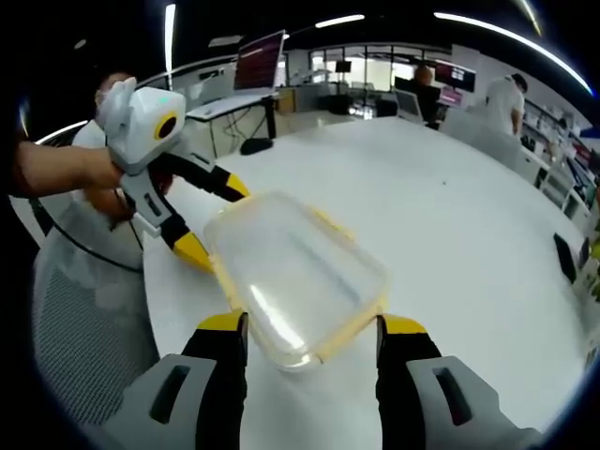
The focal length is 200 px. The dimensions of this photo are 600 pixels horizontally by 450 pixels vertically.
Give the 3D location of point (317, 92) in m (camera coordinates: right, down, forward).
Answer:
(0.217, -3.382, 4.128)

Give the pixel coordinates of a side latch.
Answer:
(333,225)

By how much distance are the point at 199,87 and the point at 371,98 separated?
447.0cm

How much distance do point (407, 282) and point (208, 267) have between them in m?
0.21

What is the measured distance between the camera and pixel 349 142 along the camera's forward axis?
0.55 m

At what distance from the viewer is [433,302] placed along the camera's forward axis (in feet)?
0.60

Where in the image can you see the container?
[300,271]

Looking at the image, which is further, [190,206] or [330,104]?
[330,104]

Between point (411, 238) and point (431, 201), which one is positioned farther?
point (431, 201)

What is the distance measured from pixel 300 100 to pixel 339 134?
4.52 metres

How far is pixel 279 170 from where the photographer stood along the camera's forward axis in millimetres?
419

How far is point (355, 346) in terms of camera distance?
0.527 ft

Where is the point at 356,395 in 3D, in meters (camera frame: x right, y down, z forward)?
(0.042, 0.147, 0.125)

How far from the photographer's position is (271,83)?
1.669ft

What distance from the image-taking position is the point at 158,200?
5.54 inches

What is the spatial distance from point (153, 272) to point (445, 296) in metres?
0.40

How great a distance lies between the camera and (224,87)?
4098 millimetres

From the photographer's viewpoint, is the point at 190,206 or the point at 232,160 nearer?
the point at 190,206

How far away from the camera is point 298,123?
11.704ft
